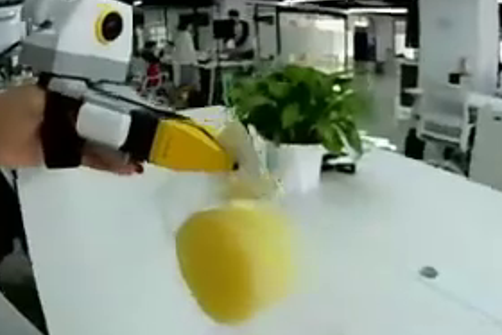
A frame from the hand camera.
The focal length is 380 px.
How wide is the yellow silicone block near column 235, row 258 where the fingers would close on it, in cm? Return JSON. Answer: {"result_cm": 7.4}
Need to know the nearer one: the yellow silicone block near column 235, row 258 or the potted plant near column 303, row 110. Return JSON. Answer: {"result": "yellow silicone block"}
